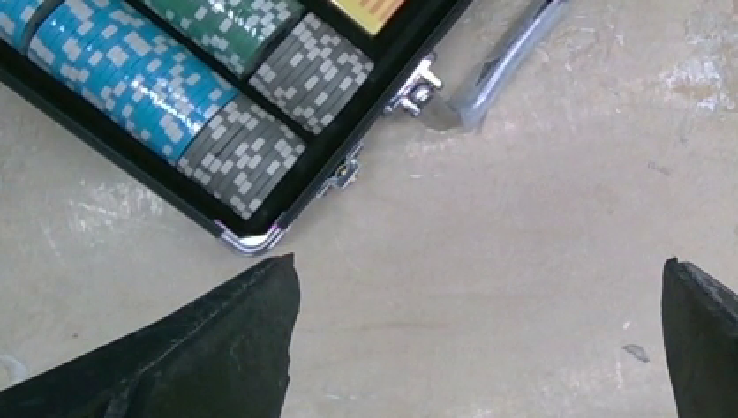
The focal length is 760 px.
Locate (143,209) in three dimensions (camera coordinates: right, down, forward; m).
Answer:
(-0.094, -0.001, 0.352)

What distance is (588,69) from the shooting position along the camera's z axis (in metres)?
0.353

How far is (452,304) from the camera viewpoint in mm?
358

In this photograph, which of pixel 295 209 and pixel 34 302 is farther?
pixel 34 302

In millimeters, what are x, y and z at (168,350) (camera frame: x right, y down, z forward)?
(-24, 17, 103)

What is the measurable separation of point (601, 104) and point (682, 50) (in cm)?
5.2

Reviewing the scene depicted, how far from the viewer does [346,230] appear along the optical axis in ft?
1.164

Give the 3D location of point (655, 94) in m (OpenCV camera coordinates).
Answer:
(0.141, -0.056, 0.354)

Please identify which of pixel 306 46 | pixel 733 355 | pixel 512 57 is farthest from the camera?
pixel 512 57

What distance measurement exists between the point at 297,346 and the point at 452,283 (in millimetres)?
75

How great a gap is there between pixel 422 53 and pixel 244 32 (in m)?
0.071

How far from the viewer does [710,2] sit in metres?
0.352

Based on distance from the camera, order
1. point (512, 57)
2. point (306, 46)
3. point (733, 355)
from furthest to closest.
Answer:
point (512, 57), point (306, 46), point (733, 355)

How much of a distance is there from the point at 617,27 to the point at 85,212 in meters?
0.254

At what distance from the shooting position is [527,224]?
35.7 cm

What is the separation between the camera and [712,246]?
35.9 cm

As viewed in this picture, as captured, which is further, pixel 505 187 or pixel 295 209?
pixel 505 187

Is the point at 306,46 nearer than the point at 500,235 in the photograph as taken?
Yes

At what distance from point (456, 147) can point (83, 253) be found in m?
0.166

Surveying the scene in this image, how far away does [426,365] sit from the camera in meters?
0.359

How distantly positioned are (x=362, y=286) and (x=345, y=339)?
2.5 centimetres

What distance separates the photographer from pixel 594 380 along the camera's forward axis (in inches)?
14.23

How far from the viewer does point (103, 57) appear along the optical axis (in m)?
0.301
